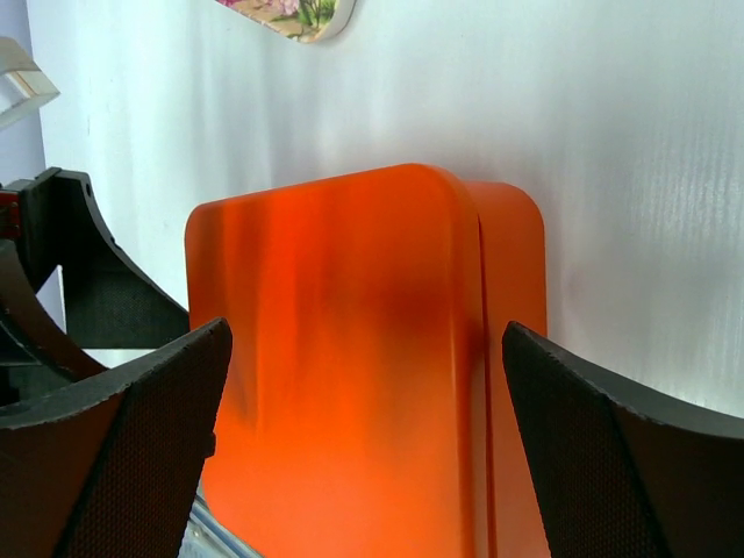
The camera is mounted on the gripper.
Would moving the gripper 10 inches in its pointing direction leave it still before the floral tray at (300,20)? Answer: No.
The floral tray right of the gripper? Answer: No.
